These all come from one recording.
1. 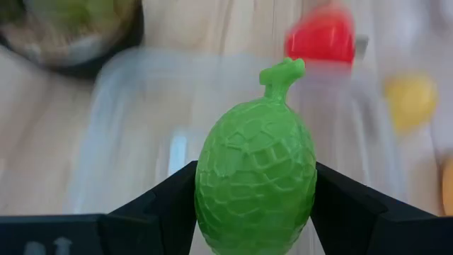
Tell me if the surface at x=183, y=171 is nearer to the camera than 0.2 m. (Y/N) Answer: Y
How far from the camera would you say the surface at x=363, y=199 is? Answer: 0.066 m
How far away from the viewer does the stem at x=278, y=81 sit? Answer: 0.085 m
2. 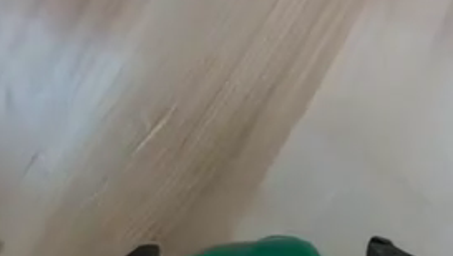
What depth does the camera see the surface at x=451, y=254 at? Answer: 0.131 m
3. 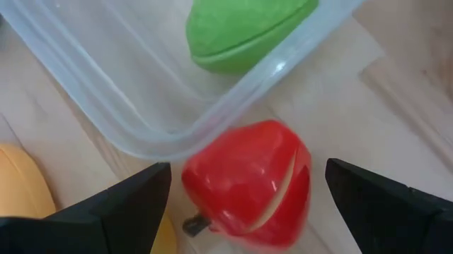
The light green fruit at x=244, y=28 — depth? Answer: 0.095 m
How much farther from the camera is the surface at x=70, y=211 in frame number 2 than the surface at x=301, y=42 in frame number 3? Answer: 0.050 m
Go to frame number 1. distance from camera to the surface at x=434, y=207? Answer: 0.184 m
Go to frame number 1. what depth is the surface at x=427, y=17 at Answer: 0.257 m
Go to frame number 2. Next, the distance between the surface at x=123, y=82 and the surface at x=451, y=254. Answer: 0.089 m
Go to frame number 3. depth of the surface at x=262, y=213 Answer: 0.085 m
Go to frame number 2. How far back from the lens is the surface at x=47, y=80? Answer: 0.119 m
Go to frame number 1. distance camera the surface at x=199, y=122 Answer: 0.199 m
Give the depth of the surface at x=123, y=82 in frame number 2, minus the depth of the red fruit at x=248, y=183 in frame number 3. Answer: 0.035 m
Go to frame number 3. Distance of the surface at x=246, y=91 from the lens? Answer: 0.072 m
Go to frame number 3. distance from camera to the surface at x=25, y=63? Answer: 0.164 m
